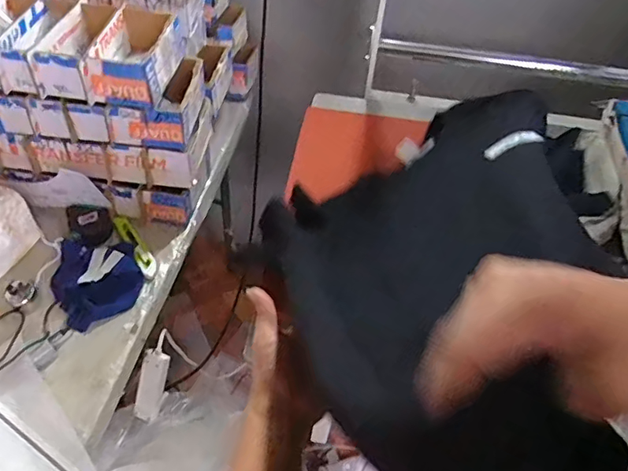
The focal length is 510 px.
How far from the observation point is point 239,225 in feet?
5.362

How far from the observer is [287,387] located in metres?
0.467

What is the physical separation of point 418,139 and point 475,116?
0.703 ft

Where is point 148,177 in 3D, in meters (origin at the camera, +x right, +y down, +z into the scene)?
(-0.289, -0.101, 0.868)

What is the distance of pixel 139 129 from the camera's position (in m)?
0.795

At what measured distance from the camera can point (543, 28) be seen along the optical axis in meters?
0.988

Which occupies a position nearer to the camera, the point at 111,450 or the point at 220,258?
the point at 111,450

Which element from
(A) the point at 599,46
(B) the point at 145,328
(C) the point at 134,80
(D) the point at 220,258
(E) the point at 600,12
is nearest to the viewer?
(C) the point at 134,80

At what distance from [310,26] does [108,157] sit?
26.34 inches

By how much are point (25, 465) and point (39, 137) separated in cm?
50.6

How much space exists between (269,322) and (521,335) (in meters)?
0.318

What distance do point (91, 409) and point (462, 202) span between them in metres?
0.581

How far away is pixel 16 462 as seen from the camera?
2.079 feet

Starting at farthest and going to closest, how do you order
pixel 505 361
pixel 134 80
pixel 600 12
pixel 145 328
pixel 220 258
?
1. pixel 220 258
2. pixel 600 12
3. pixel 145 328
4. pixel 134 80
5. pixel 505 361

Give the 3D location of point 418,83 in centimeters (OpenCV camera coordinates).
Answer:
(24.5, -36.1, 121.6)

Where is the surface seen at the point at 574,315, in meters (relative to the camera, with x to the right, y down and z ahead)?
(0.102, 0.031, 0.205)

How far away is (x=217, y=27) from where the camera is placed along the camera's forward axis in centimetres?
109.1

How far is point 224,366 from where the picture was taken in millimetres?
1646

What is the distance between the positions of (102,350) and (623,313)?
71.3 centimetres

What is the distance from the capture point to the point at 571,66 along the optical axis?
1035 millimetres

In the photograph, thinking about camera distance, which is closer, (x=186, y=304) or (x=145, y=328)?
(x=145, y=328)

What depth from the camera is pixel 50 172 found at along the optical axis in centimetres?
87.3

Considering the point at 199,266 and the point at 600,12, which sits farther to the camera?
the point at 199,266
